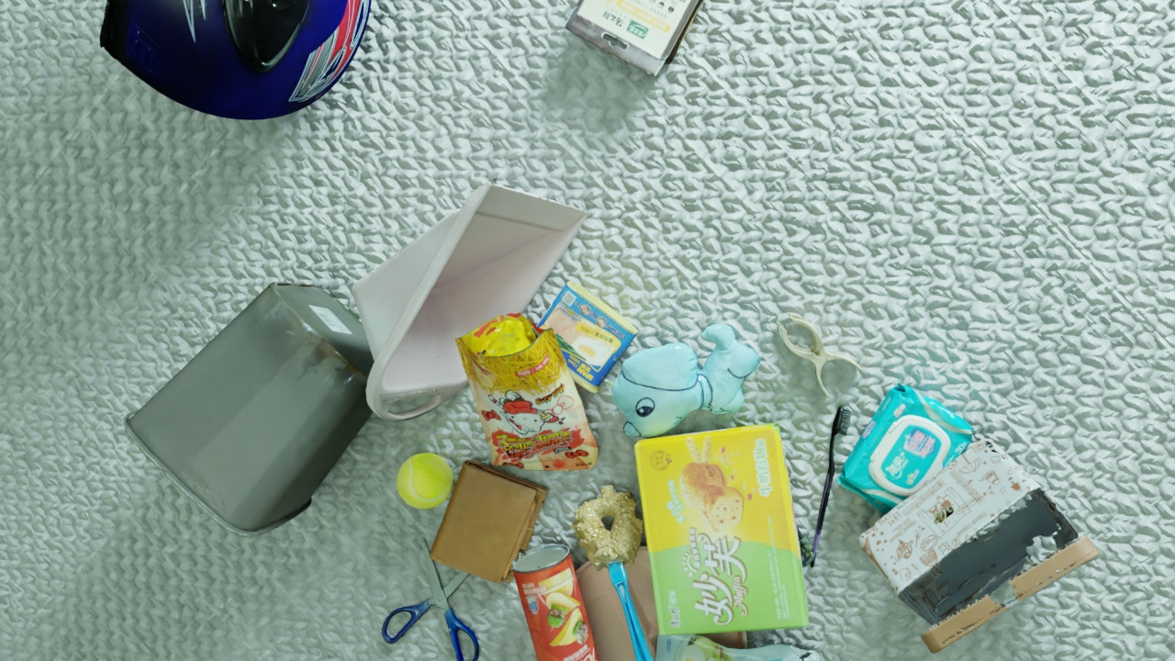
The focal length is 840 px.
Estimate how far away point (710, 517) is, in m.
0.873
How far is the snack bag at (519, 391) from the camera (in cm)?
92.6
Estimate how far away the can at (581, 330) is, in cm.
94.1
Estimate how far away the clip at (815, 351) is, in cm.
90.9
